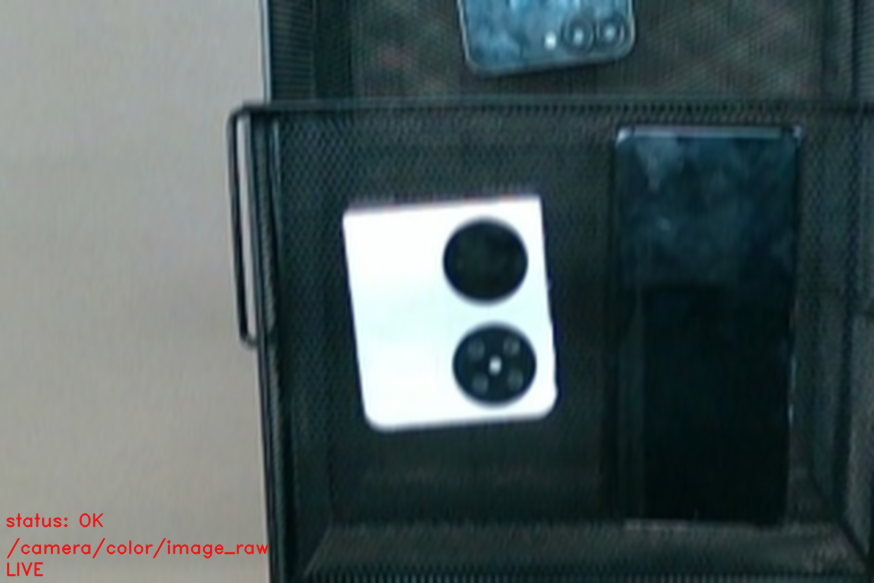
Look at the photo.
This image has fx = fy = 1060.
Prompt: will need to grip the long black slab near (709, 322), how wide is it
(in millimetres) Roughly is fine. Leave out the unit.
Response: 67

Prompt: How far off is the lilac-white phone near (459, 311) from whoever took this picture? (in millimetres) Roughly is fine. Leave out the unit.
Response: 397

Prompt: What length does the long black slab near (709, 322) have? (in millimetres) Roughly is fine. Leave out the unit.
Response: 153

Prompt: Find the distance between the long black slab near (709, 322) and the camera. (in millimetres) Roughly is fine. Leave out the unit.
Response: 405

